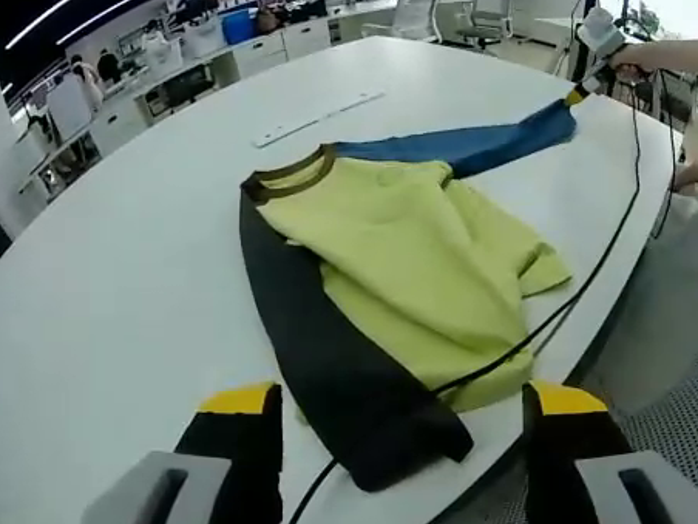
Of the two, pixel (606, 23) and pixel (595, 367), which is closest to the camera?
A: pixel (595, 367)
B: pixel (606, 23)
A: pixel (595, 367)
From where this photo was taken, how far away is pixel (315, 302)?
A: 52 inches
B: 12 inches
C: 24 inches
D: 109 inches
B: 12 inches
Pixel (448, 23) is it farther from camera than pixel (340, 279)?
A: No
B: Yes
B: Yes
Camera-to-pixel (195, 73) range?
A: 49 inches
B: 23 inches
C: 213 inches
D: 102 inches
D: 102 inches
